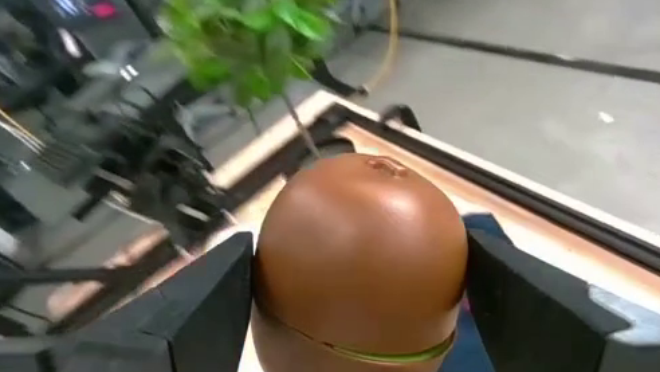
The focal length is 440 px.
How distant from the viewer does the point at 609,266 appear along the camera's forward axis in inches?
18.44

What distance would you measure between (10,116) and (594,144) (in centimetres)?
341.1

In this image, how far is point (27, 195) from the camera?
1.242 metres

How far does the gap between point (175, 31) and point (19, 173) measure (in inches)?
50.22

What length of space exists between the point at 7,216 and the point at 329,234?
12.933 feet

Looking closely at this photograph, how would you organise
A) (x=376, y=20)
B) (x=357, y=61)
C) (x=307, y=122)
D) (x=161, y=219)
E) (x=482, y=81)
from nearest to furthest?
(x=161, y=219) < (x=307, y=122) < (x=482, y=81) < (x=357, y=61) < (x=376, y=20)

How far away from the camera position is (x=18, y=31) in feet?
9.182

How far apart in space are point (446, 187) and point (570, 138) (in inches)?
51.90

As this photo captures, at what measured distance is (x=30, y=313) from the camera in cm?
82.9

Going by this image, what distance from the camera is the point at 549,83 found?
198.3 cm

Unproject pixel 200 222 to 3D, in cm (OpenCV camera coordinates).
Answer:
(-24.1, 6.7, 80.6)

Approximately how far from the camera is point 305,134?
63.7 cm

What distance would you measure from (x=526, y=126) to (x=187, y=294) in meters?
1.993

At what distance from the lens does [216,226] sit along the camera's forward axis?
823mm

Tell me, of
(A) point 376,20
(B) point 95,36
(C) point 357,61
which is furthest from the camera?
(A) point 376,20

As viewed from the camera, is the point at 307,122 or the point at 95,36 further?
the point at 95,36

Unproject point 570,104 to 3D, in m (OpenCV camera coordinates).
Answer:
(1.014, -0.346, 1.835)

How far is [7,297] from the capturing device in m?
0.747

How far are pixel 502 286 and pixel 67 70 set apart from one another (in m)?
3.569

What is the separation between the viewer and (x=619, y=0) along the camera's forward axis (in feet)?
7.239

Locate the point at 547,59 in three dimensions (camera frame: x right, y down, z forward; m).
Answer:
(1.064, -0.617, 2.122)

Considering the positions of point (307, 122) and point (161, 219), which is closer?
point (161, 219)

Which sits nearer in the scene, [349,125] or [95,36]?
[349,125]
